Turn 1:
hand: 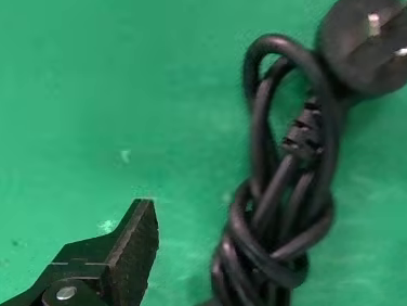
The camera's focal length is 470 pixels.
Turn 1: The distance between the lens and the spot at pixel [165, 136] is 195 millimetres.
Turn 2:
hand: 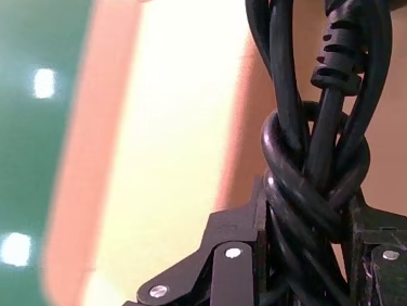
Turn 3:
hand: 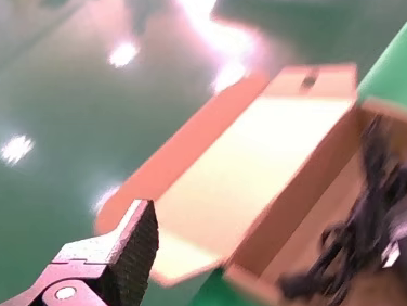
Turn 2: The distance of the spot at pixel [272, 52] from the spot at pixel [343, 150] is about 35 millimetres.
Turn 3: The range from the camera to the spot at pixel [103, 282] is 119 millimetres.
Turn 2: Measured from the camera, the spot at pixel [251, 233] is 125 millimetres away.
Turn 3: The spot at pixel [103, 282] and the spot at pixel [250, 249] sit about 336 millimetres from each other.
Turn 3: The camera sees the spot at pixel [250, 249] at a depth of 442 millimetres.
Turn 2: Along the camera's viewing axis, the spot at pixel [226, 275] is 108 millimetres out.
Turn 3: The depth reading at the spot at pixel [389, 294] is 397 millimetres.
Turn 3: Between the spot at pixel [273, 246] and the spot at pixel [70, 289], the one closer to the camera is the spot at pixel [70, 289].
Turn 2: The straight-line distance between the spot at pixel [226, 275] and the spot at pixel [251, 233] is 20 millimetres.
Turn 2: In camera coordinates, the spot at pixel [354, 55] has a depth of 130 millimetres.
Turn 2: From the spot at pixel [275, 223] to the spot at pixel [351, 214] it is 22 millimetres.
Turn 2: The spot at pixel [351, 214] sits 133 millimetres from the camera.
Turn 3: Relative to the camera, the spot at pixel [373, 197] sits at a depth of 418 millimetres.
